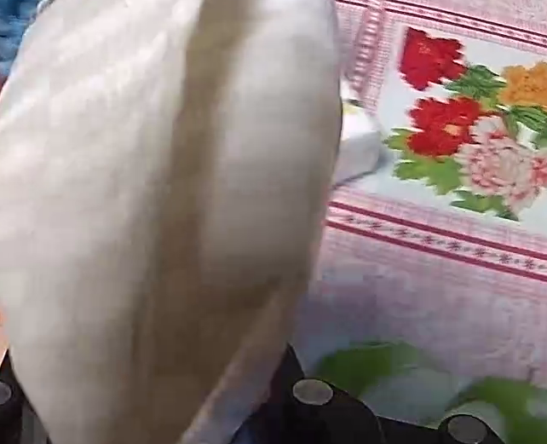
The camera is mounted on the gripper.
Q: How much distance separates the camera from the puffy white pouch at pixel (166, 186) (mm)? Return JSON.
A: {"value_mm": 60}
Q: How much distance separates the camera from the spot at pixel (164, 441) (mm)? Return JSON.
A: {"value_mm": 67}
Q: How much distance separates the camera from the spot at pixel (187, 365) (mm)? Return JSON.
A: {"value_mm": 67}
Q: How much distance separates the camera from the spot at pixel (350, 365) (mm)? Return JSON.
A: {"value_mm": 151}
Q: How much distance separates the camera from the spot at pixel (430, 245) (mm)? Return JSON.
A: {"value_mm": 170}
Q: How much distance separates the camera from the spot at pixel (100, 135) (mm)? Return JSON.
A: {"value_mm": 60}
